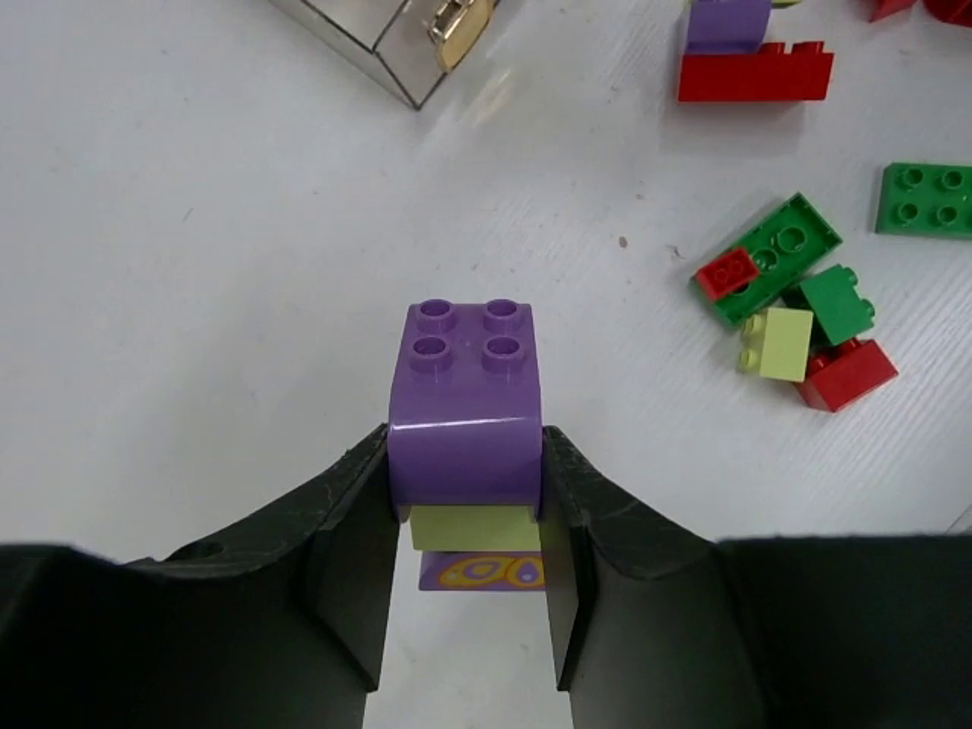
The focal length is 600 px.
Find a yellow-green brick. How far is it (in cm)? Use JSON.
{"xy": [775, 333], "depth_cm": 26.4}
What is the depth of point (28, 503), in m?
0.372
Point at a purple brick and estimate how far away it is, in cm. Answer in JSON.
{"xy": [463, 410], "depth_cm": 12.4}
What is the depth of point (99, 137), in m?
0.360
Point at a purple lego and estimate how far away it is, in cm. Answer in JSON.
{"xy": [723, 26], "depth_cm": 24.8}
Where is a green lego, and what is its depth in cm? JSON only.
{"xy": [927, 198], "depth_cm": 27.3}
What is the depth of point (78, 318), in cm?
36.4
